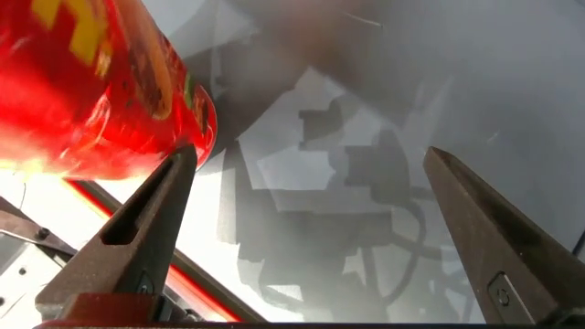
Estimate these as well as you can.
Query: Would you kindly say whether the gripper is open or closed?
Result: The gripper is open.
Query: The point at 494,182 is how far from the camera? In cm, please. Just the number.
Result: 19.0
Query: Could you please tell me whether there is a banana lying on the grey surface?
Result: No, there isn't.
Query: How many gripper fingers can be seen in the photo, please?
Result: Two fingers.
